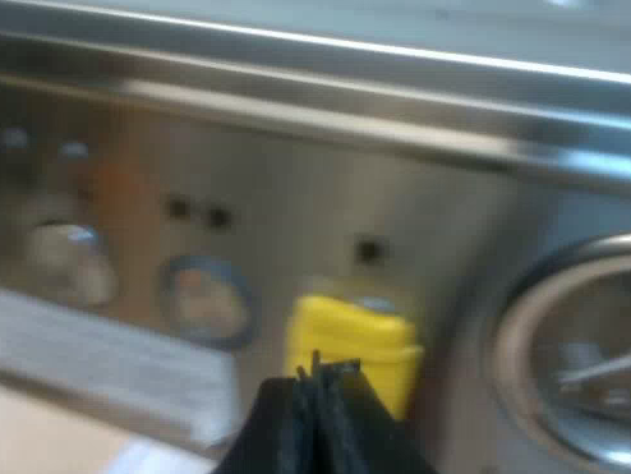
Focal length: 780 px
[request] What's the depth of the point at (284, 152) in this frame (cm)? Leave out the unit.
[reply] 11.7
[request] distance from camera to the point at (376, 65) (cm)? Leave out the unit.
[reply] 10.7
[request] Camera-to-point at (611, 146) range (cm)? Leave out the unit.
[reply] 9.9
